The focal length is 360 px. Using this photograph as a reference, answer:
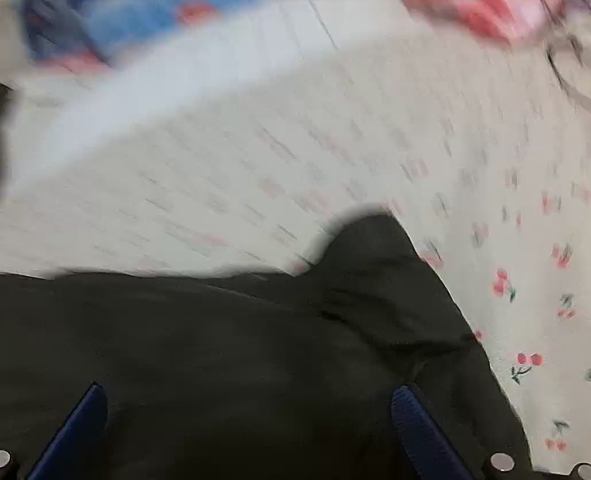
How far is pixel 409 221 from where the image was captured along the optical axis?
22.8cm

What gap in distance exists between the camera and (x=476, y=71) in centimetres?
35.9

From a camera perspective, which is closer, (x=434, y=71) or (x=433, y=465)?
(x=433, y=465)

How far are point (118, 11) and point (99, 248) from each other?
29.54 inches

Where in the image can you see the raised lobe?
[368,245]

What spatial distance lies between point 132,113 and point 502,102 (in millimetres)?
547

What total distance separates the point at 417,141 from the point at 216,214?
182 millimetres

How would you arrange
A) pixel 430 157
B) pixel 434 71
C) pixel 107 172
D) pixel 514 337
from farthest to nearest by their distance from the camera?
pixel 107 172
pixel 434 71
pixel 430 157
pixel 514 337

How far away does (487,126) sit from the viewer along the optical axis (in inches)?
11.11

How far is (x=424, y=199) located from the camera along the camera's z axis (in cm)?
23.8

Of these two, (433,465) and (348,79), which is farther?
(348,79)

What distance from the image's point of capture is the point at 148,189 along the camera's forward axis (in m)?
0.36

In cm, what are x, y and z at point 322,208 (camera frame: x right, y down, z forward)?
(2.0, -2.3, 25.9)

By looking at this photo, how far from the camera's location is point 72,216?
0.38m

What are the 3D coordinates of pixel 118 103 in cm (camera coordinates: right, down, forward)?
(-32.0, -26.8, 57.6)

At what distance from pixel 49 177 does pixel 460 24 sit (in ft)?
2.42

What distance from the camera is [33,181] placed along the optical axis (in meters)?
0.53

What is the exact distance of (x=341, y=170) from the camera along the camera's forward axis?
0.928 ft
